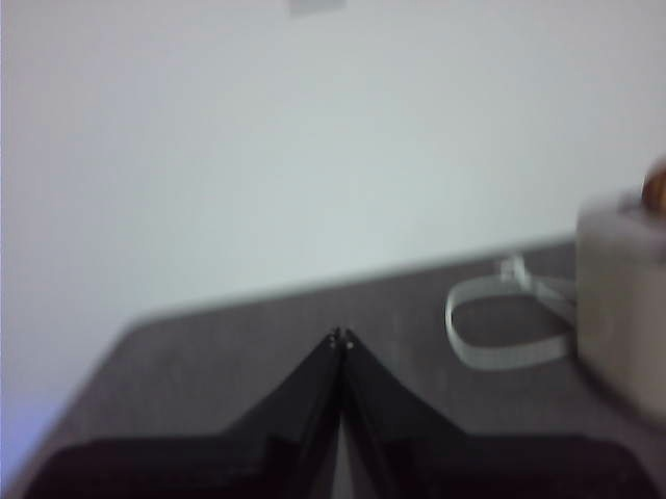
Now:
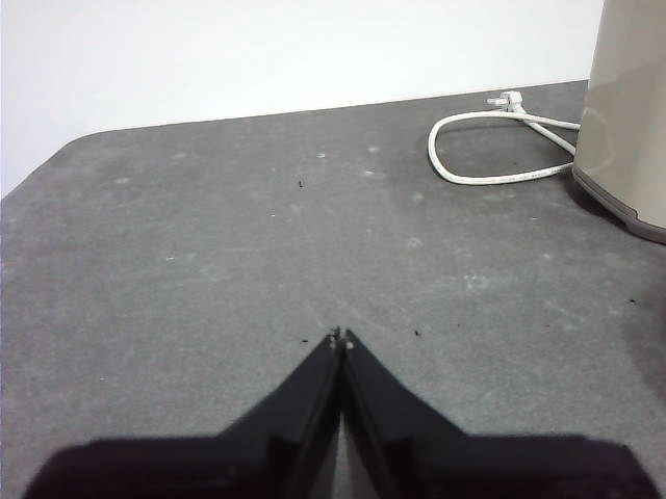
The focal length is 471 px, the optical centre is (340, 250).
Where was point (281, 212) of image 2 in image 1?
hidden
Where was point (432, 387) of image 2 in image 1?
out of view
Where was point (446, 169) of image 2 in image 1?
[462, 340]
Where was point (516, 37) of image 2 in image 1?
[511, 202]
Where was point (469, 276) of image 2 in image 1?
hidden
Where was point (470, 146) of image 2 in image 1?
[482, 314]
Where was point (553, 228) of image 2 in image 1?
[564, 412]
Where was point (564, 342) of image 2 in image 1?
out of view
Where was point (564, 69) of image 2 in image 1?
[559, 222]
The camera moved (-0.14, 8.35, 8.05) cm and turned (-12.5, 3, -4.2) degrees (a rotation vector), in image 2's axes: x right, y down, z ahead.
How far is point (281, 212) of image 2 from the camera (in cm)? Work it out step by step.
Same point in image 1: hidden, so can't triangulate
Estimated depth ≈ 46.3 cm
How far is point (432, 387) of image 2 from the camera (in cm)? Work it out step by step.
Same point in image 1: out of view, so can't triangulate
Estimated depth ≈ 26.9 cm
